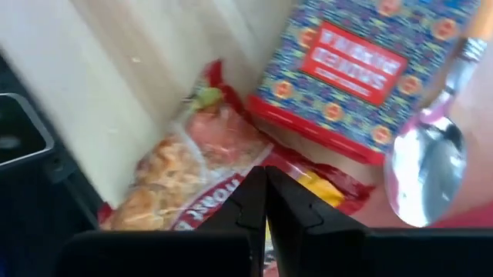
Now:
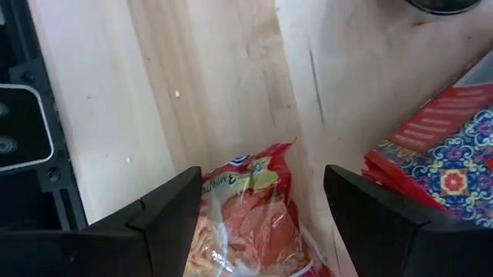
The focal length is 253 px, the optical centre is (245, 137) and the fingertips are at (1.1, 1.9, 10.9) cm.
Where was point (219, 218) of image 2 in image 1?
[186, 139]
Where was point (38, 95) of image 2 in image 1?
[18, 98]
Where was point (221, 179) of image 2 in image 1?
[182, 110]
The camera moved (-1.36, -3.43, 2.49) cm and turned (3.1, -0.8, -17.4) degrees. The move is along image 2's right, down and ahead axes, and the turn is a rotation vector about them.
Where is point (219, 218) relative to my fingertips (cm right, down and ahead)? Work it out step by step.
Match in image 1: (186, 139)
Lens distortion: small
Without the rotation = (186, 139) rotated by (-3.1, 0.8, 17.4) degrees = (190, 135)
Disparity in y = 135 - 218 = -83 px
Pixels from centre = 135 - 137 = -2 px
Depth = (focal length * move down - pixels from centre * move ahead) / disparity = (253 * (-3.43) - (-2) * 2.49) / (-83) = (-867.79 - (-4.98)) / (-83) = -862.81 / (-83) = 10.4 cm
Right of the camera = (x - centre x) * depth / focal length = (219 - 245) * 10.4 / 253 = -1.1 cm
Down from the camera = (y - centre y) * depth / focal length = (218 - 137) * 10.4 / 253 = 3.3 cm
Offset = (right, down, depth) - fingertips = (-1.1, 3.3, 10.4) - (1.1, 1.9, 10.9) = (-2.2, 1.4, -0.5) cm
Is that point where the fingertips would close? maybe
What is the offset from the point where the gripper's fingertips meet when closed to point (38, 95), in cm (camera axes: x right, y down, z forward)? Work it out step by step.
Match in image 1: (18, 98)
Lens distortion: small
Without the rotation = (18, 98) rotated by (-3.1, 0.8, 17.4) degrees = (47, 48)
Disparity in y = 48 - 95 = -47 px
Pixels from centre = 48 - 137 = -89 px
Depth = (focal length * move down - pixels from centre * move ahead) / disparity = (253 * (-3.43) - (-89) * 2.49) / (-47) = (-867.79 - (-221.61)) / (-47) = -646.18 / (-47) = 13.7 cm
Right of the camera ~ -11.4 cm
Down from the camera ~ -2.3 cm
Offset = (right, down, depth) - fingertips = (-11.4, -2.3, 13.7) - (1.1, 1.9, 10.9) = (-12.5, -4.2, 2.8) cm
Is that point where the fingertips would close? no
